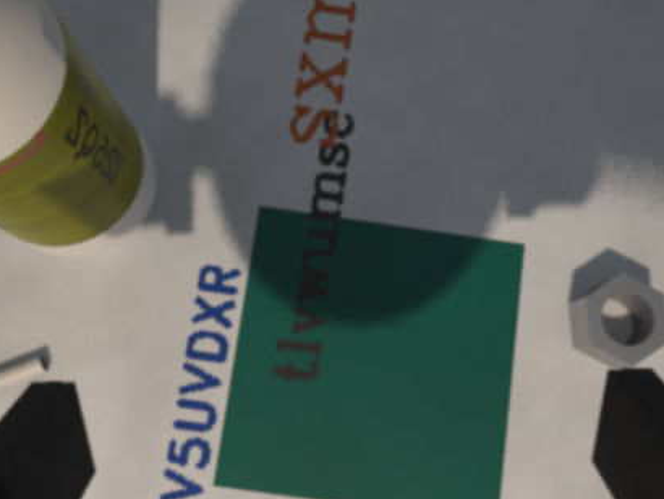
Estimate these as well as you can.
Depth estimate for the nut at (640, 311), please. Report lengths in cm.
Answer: The camera is 19.9 cm from the nut at (640, 311).
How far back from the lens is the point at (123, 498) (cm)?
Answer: Roughly 18.9 cm from the viewpoint.
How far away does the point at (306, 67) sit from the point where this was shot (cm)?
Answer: It's about 22.4 cm away.
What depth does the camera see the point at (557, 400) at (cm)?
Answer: Depth: 19.8 cm.
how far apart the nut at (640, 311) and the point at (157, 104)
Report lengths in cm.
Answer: roughly 17.5 cm
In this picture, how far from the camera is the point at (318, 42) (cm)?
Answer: I'd say 22.6 cm.
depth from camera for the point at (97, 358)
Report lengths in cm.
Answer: The point at (97, 358) sits about 19.9 cm away.
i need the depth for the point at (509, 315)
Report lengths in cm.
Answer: Somewhere near 20.4 cm.
